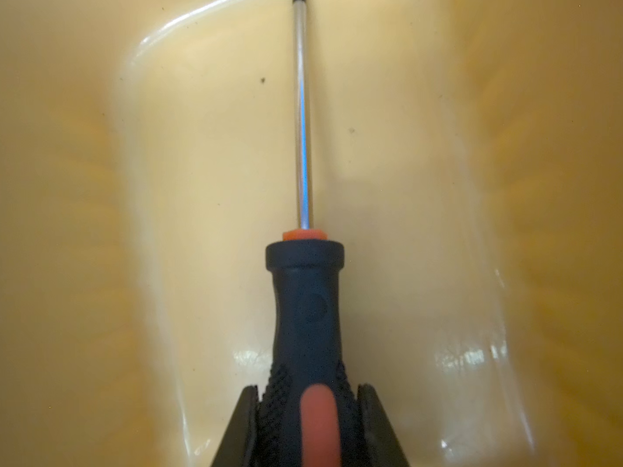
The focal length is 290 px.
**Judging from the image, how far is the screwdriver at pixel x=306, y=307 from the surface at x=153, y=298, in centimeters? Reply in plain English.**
The actual distance between the screwdriver at pixel x=306, y=307 and the surface at x=153, y=298 is close to 7.7 cm.

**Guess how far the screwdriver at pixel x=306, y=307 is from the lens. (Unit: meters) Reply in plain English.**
The estimated depth of the screwdriver at pixel x=306, y=307 from the camera is 0.082 m.

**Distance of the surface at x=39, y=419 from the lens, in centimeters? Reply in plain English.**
Along the camera's viewing axis, the surface at x=39, y=419 is 8.7 cm out.

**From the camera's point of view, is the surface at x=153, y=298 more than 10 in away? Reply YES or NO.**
NO.

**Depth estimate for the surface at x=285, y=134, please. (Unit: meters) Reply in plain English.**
The surface at x=285, y=134 appears at a camera distance of 0.116 m.

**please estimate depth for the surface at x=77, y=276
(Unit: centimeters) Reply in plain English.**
From where the picture was taken, the surface at x=77, y=276 is about 10.4 cm away.

